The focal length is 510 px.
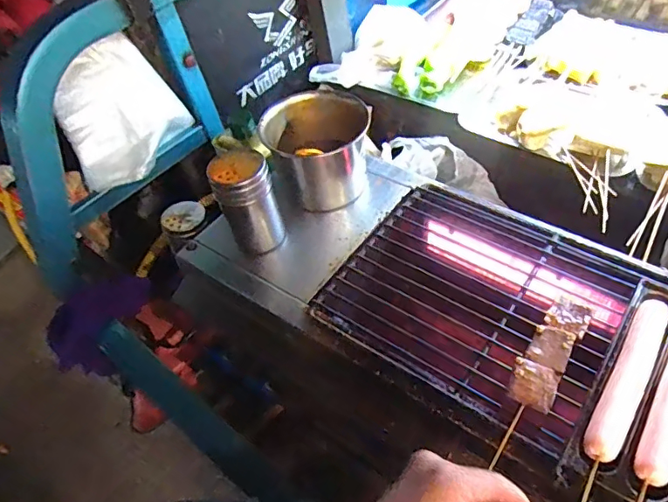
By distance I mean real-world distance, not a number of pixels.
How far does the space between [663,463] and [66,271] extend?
748mm

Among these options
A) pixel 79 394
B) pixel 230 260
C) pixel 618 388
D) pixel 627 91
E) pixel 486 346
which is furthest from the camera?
pixel 79 394

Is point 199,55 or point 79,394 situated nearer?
point 199,55

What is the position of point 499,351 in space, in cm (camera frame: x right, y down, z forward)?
(16.4, 9.9, 49.1)

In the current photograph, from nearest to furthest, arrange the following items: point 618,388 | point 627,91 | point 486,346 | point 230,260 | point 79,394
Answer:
point 618,388
point 486,346
point 230,260
point 627,91
point 79,394

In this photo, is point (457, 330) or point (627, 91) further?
point (627, 91)

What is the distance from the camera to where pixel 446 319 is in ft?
1.717

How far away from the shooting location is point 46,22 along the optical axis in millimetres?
594

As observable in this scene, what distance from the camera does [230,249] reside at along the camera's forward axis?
0.667m

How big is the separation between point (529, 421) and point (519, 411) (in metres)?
0.021

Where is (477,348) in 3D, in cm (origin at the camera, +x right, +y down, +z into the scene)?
(14.4, 9.8, 49.7)

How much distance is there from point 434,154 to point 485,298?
0.317 m

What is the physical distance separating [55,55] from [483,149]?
0.573m

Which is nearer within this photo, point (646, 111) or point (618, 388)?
point (618, 388)

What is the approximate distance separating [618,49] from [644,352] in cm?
58.0

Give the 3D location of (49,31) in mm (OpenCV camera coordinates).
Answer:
(-306, -236, 571)

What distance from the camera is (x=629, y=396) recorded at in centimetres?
41.4

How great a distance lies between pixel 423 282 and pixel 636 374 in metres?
0.228

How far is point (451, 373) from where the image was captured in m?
0.490

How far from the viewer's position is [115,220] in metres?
1.247

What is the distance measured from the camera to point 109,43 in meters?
0.654

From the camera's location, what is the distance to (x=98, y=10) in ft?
1.911

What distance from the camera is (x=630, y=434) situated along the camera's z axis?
397 mm
